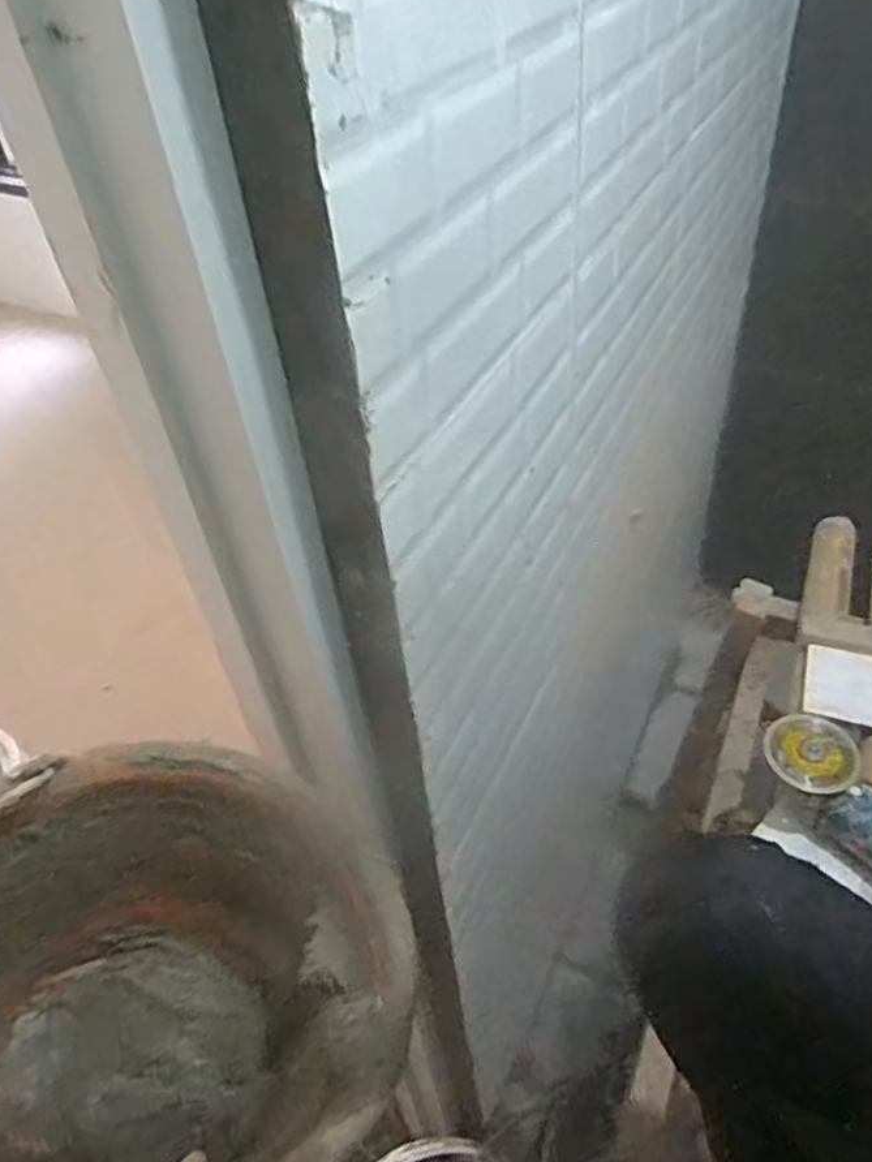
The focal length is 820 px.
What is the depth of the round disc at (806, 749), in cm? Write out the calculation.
Edge pixels: (763, 754), (861, 754)
True size ≈ 10.5 cm
Apparent size = 861 - 763 = 98 px
Distance from the camera = focal length * true size / apparent size = 820 * 10.5 / 98 = 87.9 cm
